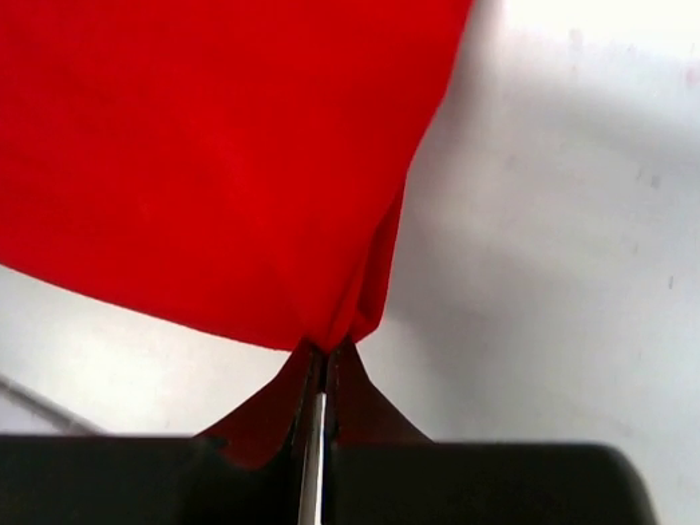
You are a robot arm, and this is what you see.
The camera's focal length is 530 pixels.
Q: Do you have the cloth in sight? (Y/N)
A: Y
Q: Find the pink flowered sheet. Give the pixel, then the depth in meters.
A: The camera can't see the pink flowered sheet from here.
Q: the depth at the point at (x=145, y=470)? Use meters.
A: 0.032 m
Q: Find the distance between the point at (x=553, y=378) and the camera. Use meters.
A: 0.198 m
